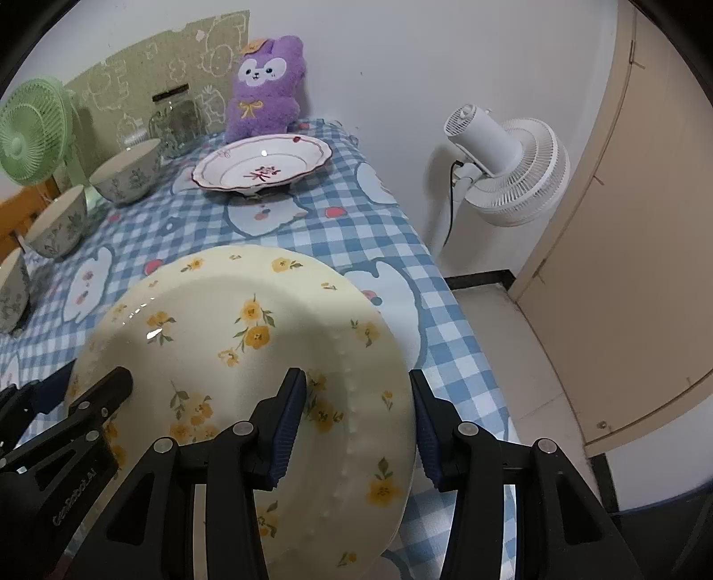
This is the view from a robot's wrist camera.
### At what distance from the camera does the spot at (164, 428) appear?
about 0.116 m

### Camera distance of the spot at (355, 459)?
about 0.088 m

### Is the distance from the camera to the spot at (263, 214) greater than the distance to the spot at (198, 324)?
yes

### Tell me the distance between the spot at (375, 226) and the spot at (467, 120).
about 0.369 m

### Compare the spot at (467, 120) with the spot at (313, 195): which one is closer to the camera?
the spot at (313, 195)

